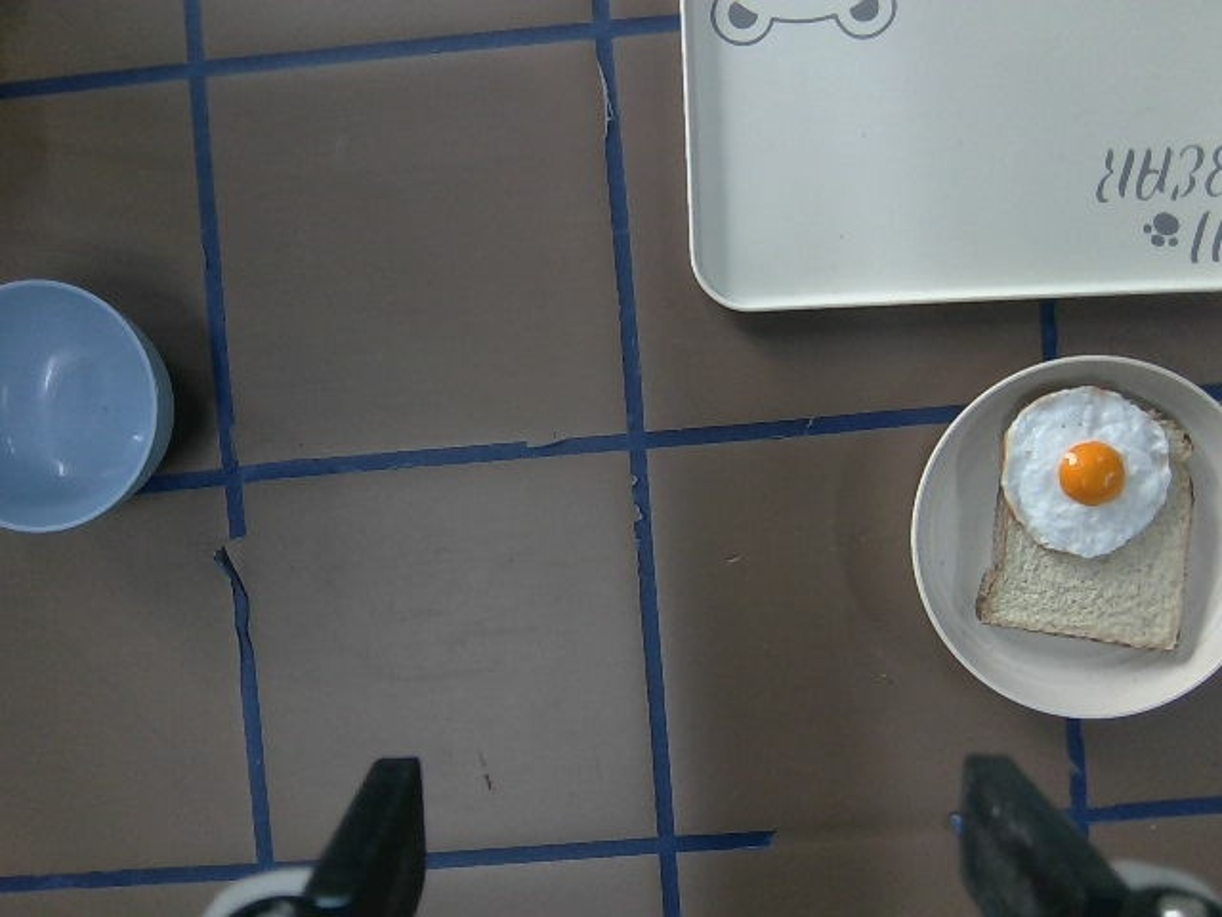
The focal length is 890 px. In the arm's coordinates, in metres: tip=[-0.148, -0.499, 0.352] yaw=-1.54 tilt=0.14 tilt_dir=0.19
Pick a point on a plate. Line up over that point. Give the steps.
Plate: at (946, 553)
Going straight down, the gripper lands at: (657, 573)
Error right in the image ~ 0.164 m
Error up in the image ~ 0.010 m
Image right, in the arm's axes = (cos(yaw), sin(yaw)) = (cos(-1.54), sin(-1.54)) = (0.031, -1.000)
Image up, in the arm's axes = (-sin(yaw), cos(yaw)) = (1.000, 0.031)
Move = error right * image right + error up * image up = 0.164 * (0.031, -1.000) + 0.010 * (1.000, 0.031) = (0.015, -0.164) m
New position = tip + move = (-0.148, -0.499) + (0.015, -0.164) = (-0.133, -0.663) m
Length of the move = sqrt(0.015**2 + (-0.164)**2) = 0.165 m
Already lined up (within 0.02 m)? 0.165 >= 0.02, so no
